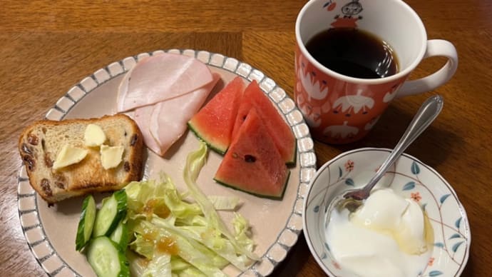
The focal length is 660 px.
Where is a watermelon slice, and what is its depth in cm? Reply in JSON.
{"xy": [254, 161], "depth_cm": 51.5}
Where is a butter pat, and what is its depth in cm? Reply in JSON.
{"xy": [69, 156], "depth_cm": 50.8}
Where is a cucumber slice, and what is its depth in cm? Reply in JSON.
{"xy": [85, 223], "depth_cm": 47.4}
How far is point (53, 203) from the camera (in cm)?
50.0
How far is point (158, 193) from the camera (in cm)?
49.9
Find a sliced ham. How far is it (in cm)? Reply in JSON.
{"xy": [161, 80], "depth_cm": 56.3}
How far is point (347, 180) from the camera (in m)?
0.491
